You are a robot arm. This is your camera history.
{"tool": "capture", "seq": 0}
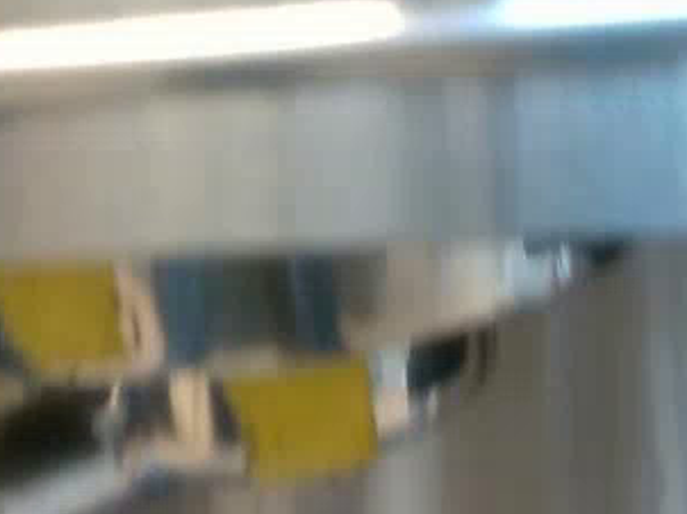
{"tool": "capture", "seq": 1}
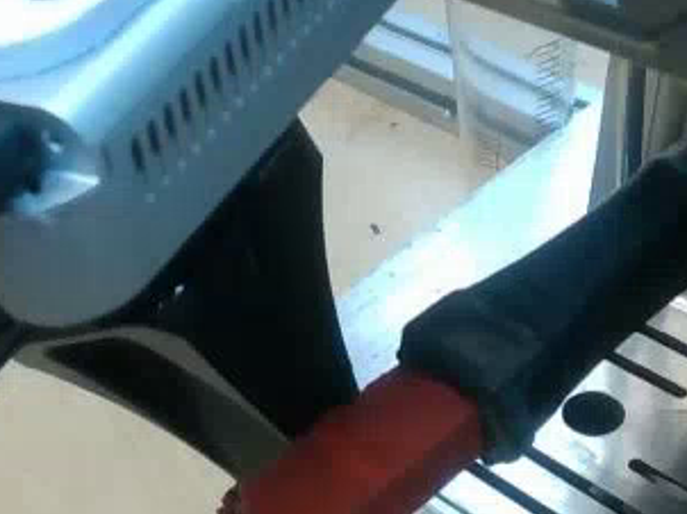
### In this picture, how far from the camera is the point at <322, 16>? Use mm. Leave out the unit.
181

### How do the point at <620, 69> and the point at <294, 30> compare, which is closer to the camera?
point at <294, 30>

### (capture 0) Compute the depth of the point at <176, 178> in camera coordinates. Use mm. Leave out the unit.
101

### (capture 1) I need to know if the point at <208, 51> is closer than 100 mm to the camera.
Nope

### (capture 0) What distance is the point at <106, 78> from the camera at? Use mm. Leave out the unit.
99

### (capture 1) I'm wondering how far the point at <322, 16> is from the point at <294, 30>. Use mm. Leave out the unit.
5

